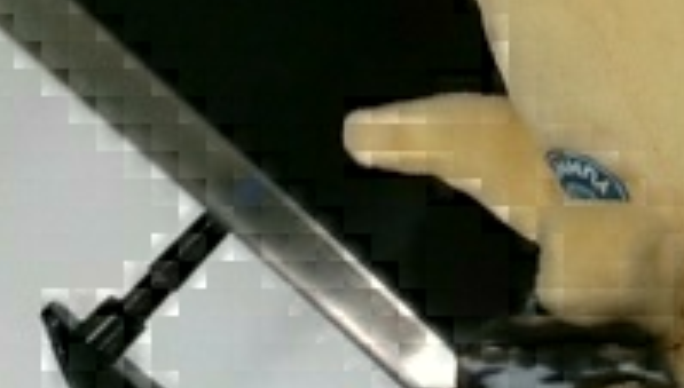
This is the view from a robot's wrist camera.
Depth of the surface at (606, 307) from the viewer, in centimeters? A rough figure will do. It's 14 centimeters away.
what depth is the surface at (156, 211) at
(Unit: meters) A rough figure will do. It's 0.43 meters away.
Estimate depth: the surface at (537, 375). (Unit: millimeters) It's about 121 millimeters away.
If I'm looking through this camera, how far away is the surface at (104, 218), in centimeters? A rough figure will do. Somewhere near 43 centimeters.
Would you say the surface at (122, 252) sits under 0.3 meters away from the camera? no
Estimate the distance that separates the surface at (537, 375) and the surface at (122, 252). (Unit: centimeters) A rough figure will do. It comes to 33 centimeters.
